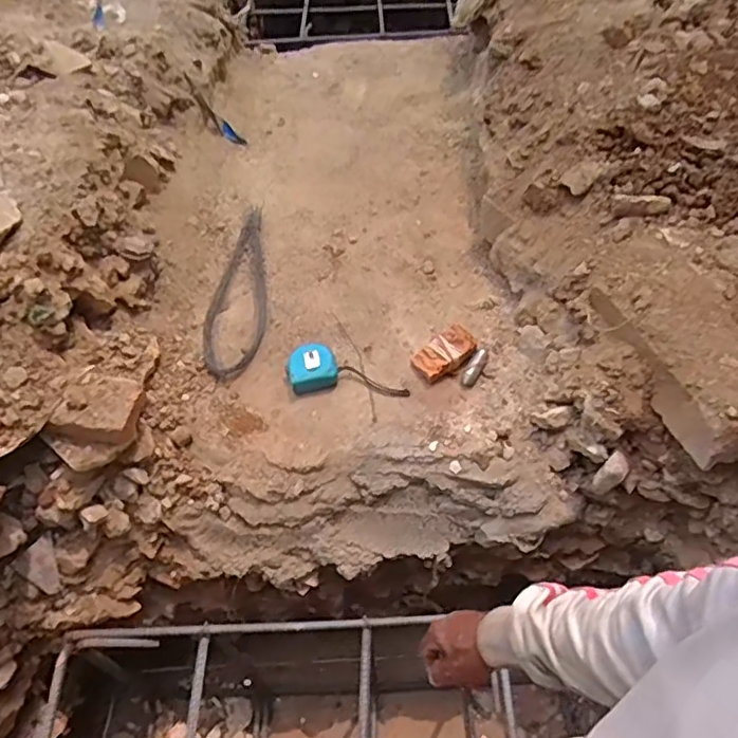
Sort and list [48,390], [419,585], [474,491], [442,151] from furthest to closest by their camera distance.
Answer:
[442,151] > [419,585] > [474,491] > [48,390]

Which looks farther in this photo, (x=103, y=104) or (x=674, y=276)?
(x=103, y=104)

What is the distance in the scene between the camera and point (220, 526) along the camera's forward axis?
3.231 feet

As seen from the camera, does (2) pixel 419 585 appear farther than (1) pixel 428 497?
Yes

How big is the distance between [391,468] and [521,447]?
20.7 cm

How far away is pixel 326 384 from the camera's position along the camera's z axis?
1.018 meters

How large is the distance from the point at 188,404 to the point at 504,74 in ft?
2.901

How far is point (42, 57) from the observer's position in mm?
1268

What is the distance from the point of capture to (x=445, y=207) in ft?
4.328

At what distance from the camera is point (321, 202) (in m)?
1.321

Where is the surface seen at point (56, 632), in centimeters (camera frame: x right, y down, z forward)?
(-50.2, 42.4, 99.8)

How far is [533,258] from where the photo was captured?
1042 mm

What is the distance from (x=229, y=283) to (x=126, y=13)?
771 millimetres

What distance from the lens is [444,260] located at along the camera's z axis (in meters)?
1.203

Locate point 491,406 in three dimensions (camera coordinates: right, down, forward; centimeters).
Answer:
(19.8, 6.1, 100.7)

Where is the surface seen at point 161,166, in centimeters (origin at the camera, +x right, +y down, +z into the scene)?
(-42.6, -41.5, 127.3)

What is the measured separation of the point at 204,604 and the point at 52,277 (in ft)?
1.988

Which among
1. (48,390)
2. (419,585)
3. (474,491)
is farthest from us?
(419,585)

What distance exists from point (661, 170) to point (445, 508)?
0.633 m

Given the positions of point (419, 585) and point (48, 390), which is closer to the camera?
point (48, 390)

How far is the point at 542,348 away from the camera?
3.307 ft

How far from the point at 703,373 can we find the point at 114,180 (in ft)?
3.287

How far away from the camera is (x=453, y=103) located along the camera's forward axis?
155.2 cm
